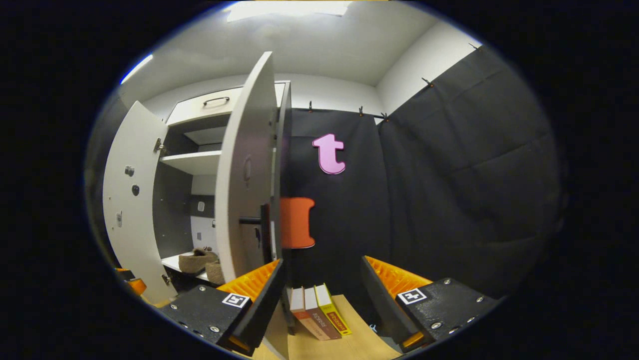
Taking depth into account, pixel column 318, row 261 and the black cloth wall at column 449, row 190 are 777 mm apart.
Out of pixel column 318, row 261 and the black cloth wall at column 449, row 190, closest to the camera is the black cloth wall at column 449, row 190.
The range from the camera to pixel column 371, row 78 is 1820 mm.
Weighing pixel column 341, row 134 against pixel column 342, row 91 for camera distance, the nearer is pixel column 341, row 134.
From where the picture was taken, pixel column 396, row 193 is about 886 mm away.
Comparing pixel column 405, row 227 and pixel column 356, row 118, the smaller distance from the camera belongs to pixel column 405, row 227.
